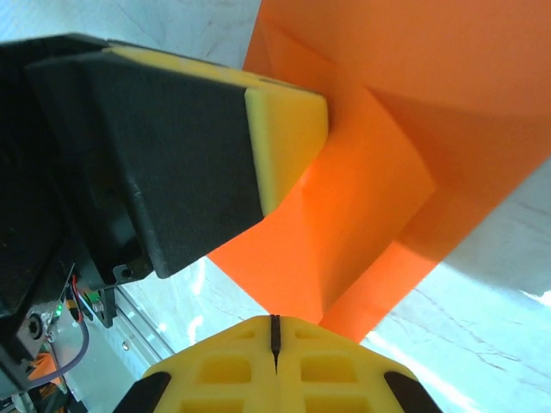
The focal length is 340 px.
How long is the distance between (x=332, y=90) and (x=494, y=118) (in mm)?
47

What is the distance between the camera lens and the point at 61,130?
0.247 feet

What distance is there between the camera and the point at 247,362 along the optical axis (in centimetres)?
6.9

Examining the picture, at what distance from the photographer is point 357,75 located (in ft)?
0.336

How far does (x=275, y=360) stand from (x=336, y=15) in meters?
0.097

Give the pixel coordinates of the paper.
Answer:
(380, 155)

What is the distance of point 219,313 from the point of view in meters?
0.205

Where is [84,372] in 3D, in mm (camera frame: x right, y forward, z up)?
(-316, 568, -279)

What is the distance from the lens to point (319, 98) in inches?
4.06

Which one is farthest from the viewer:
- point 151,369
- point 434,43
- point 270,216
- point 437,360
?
point 270,216

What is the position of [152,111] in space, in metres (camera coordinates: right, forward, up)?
(-0.026, 0.074, 0.021)

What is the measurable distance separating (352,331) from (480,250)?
6.1cm

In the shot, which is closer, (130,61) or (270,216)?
(130,61)

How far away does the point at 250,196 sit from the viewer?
0.299 feet

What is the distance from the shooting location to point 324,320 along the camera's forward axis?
5.65 inches

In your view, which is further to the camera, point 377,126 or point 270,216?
point 270,216

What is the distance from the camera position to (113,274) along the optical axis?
101mm

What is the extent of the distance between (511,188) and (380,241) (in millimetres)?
41
